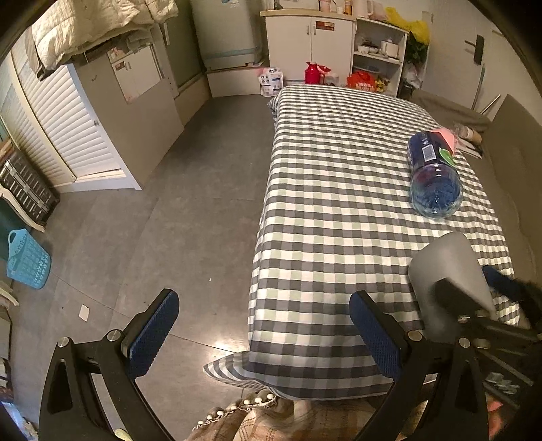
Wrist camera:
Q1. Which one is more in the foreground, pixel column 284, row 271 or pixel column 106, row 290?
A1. pixel column 284, row 271

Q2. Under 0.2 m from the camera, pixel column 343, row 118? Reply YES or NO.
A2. NO

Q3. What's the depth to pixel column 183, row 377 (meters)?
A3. 0.544

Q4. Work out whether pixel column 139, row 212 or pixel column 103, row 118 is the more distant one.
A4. pixel column 139, row 212

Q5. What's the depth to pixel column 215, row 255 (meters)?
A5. 0.773

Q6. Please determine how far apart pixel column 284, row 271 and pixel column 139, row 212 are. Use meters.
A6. 1.001

